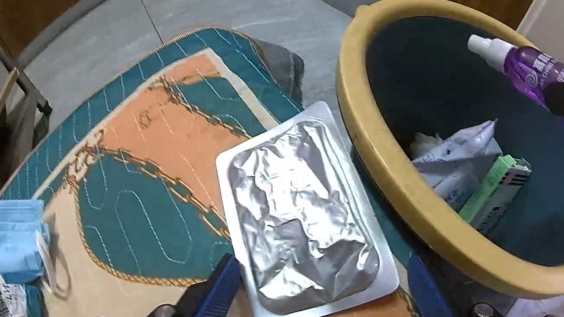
Compared with the silver foil packet, the bin at column 408, row 72 sits to the right in the photo.
Vertical direction of the silver foil packet from the bin at column 408, row 72 in the frame: down
toward the bin at column 408, row 72, the camera-relative depth direction for the silver foil packet: farther
